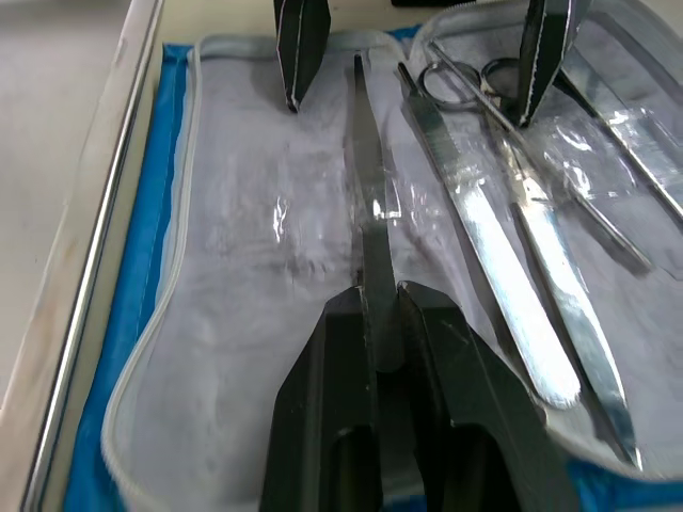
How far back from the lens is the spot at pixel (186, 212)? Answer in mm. 121 mm
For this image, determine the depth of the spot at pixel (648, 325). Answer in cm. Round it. 10 cm
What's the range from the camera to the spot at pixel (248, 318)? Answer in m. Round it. 0.10 m
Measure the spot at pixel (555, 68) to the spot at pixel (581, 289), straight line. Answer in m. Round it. 0.08 m
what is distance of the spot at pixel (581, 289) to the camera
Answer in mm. 101 mm
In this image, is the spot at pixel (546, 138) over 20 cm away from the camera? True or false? False
